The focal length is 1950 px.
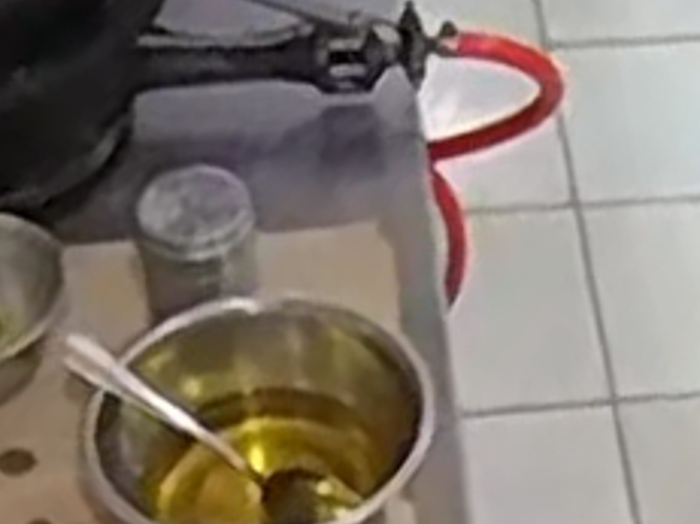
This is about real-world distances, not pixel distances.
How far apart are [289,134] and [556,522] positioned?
2.091 feet

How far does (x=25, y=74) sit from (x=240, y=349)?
0.281 meters

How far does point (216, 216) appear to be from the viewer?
1.090 m

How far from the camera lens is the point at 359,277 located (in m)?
1.184

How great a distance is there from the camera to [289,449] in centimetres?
105.1

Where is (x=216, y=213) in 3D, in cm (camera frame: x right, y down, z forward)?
(-7.2, -2.7, 108.8)

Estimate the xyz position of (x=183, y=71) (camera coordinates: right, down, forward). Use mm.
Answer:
(-107, -124, 1283)

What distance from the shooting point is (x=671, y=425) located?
192.7cm

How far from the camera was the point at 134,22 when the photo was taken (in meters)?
1.261

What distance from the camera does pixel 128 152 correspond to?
128.8 centimetres

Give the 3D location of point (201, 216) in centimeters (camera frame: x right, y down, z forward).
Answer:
(-8.0, -2.5, 108.5)

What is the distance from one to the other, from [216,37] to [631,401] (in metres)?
0.870

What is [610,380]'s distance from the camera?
2.034m

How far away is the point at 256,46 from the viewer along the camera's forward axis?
1.291 meters

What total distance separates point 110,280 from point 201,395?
0.556 feet

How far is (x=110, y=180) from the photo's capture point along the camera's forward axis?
1.290 metres

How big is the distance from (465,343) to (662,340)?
0.719ft

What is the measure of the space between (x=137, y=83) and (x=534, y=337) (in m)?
0.871
